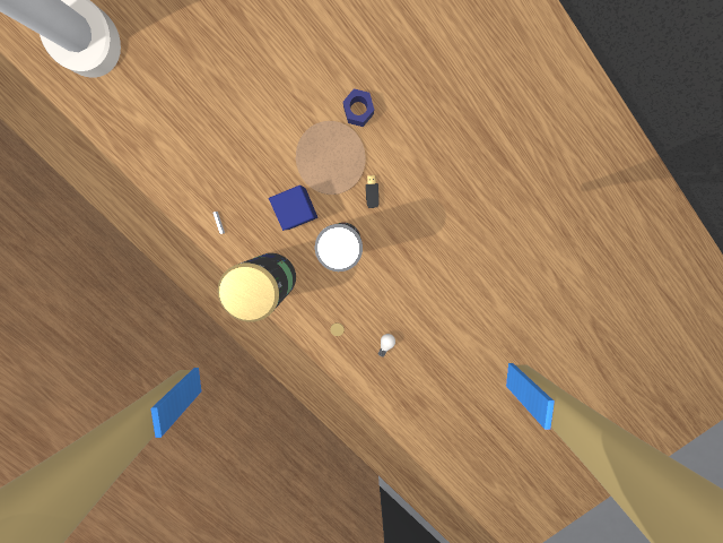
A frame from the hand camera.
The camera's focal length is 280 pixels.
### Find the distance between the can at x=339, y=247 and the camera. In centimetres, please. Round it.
31 centimetres

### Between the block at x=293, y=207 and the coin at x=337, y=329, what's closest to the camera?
The block

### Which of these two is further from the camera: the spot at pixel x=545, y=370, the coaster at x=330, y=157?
The spot at pixel x=545, y=370

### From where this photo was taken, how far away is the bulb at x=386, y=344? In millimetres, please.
447 millimetres

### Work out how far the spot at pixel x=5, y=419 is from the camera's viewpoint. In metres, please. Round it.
0.39 metres

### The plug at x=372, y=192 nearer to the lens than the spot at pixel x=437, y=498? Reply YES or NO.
YES

